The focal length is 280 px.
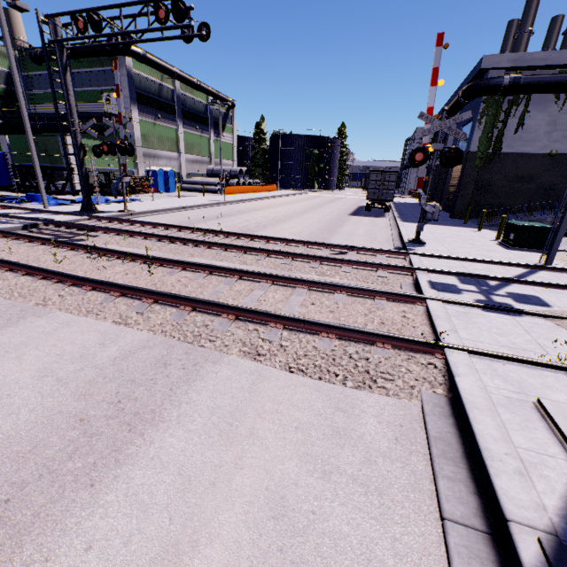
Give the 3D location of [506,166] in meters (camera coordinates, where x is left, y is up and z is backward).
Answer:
(-16.48, 8.68, -20.97)

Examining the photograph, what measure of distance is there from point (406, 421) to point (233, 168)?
150 ft

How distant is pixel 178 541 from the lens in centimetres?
219

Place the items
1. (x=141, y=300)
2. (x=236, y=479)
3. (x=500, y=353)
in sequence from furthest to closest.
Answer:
(x=141, y=300) > (x=500, y=353) > (x=236, y=479)

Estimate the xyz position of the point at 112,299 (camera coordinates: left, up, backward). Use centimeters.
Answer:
(358, -32, -592)

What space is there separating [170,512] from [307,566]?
3.85 ft

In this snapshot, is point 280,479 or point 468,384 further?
point 468,384

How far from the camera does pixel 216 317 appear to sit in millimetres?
5398

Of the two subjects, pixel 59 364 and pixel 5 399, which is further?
pixel 59 364

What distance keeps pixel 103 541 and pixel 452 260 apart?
1103 centimetres

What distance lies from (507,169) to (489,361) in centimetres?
2362

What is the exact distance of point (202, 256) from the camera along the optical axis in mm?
9656

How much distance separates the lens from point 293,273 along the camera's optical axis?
8523 mm

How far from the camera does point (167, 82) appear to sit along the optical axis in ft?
117

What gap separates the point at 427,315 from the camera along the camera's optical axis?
19.2 feet

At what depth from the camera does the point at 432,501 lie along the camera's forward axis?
2.56m

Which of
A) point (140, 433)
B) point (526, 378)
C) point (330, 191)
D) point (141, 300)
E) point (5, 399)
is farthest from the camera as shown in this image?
point (330, 191)

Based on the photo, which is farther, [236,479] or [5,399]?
[5,399]

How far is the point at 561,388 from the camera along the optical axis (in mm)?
3721

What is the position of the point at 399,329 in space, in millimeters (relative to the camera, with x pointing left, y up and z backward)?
(-2154, -850, -5281)

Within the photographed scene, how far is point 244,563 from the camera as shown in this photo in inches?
82.1

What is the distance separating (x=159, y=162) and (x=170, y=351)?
3873 centimetres

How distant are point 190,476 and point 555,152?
2805cm
